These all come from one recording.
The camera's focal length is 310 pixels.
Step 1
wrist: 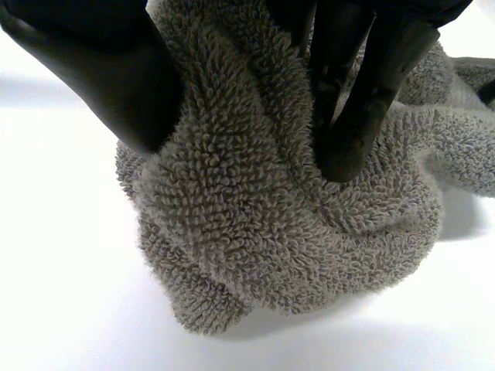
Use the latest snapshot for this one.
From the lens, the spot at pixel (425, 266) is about thirty-three centimetres away.
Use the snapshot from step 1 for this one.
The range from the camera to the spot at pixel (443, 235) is thirty-five centimetres.
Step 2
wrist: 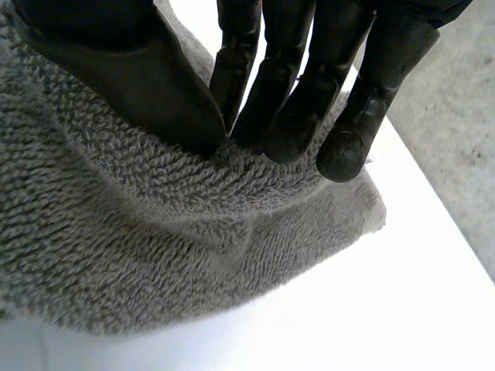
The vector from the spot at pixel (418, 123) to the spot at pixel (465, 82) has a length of eight centimetres.
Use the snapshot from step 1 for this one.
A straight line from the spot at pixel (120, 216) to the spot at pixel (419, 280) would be thirty-three centimetres long.
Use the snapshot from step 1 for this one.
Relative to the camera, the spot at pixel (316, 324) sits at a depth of thirty centimetres.
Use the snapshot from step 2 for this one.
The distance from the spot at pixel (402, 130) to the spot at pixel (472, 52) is fourteen centimetres.
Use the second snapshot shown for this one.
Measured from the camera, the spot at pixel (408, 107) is fifty centimetres away.
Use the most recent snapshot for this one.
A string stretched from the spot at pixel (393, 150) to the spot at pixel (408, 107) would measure nine centimetres.
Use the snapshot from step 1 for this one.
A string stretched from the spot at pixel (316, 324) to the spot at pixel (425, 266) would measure fourteen centimetres.
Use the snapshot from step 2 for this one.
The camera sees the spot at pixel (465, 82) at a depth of forty-four centimetres.
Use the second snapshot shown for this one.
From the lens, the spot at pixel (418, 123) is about forty-nine centimetres away.
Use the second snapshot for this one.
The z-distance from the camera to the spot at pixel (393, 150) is forty-seven centimetres.
